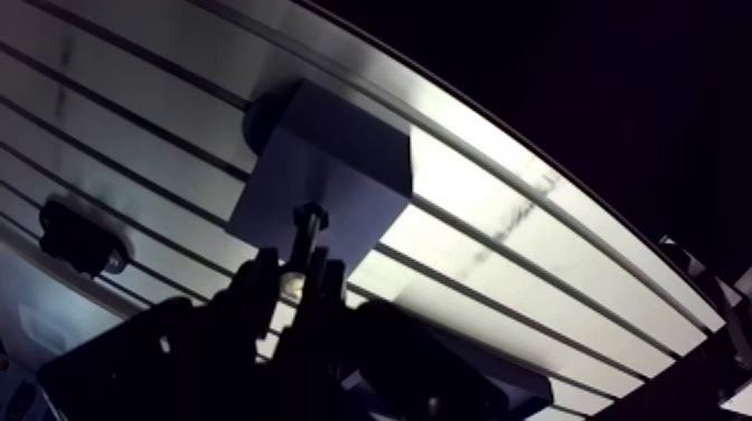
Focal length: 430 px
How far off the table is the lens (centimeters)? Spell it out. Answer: Twenty-four centimetres.
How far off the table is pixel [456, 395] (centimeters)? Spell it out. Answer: Nineteen centimetres.
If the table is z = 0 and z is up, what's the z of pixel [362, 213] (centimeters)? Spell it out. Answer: Seven centimetres.
